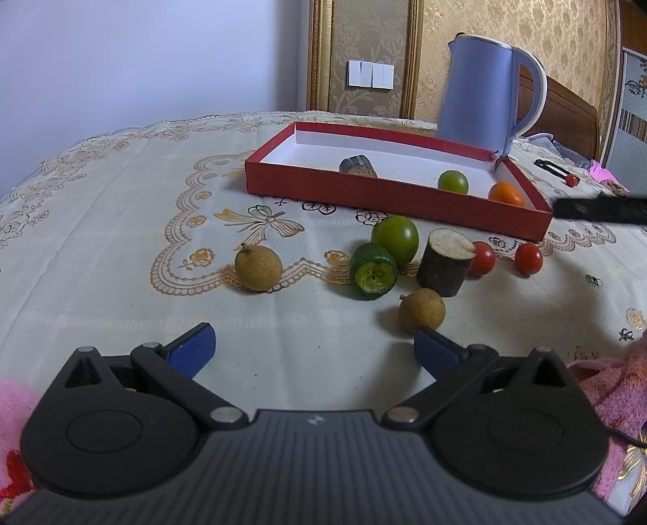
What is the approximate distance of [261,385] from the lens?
130 mm

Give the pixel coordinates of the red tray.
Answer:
[364,190]

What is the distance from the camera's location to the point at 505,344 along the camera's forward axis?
151 mm

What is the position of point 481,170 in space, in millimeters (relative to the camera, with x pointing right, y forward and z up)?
(244, 385, 126)

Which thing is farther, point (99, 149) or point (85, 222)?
point (99, 149)

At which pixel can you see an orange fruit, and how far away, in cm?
[506,194], 25.7 cm

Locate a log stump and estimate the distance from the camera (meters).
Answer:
(445, 261), 0.171 meters

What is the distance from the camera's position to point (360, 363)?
0.14 meters

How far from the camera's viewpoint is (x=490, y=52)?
1.167 ft

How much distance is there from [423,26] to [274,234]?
111.0 centimetres

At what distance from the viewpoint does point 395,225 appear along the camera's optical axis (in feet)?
0.65

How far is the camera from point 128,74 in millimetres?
662

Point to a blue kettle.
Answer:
(481, 93)

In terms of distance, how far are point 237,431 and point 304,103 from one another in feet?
3.13

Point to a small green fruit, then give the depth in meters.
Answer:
(453, 181), 0.282 meters

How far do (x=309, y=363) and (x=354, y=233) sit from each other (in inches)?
5.02

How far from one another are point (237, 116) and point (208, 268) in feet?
1.74

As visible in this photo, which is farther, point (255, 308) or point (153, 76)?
point (153, 76)

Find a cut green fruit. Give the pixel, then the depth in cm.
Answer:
(373, 277), 17.6 cm

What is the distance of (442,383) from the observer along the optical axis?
0.07 meters

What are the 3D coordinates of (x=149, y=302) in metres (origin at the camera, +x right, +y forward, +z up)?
(-0.104, 0.167, -0.029)

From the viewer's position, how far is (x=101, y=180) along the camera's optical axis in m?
0.33

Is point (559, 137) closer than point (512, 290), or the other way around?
point (512, 290)
